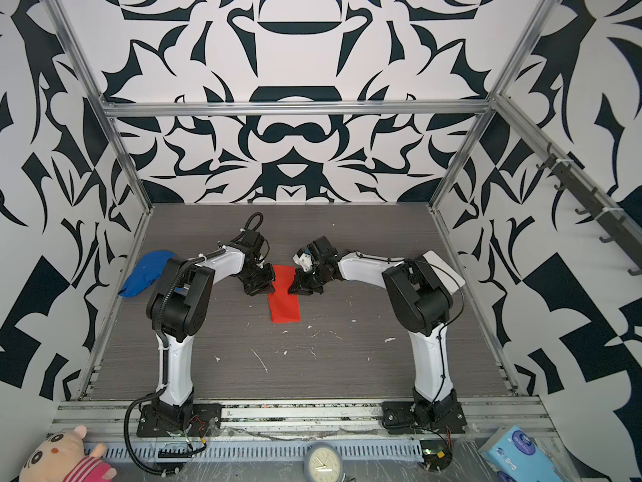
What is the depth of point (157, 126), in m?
1.014
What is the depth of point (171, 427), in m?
0.686
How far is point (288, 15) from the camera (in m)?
0.782
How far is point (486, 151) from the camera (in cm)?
100.4
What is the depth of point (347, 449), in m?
0.722
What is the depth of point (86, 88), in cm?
88.5
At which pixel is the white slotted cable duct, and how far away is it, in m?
(236, 450), 0.715 m
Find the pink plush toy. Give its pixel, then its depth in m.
(64, 455), 0.643 m
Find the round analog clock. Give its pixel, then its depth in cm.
(323, 461), 66.3 cm
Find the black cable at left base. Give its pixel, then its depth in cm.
(124, 423), 69.8 cm
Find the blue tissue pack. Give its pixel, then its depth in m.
(511, 454), 0.664 m
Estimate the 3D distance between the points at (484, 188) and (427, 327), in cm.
67.9
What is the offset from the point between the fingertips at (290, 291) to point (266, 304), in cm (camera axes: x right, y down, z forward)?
-7.6, 3.4, -3.3
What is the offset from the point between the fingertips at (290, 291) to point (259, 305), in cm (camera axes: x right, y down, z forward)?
-9.8, 3.7, -3.7
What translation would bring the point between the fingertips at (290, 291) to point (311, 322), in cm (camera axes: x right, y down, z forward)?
6.3, 8.1, -6.8
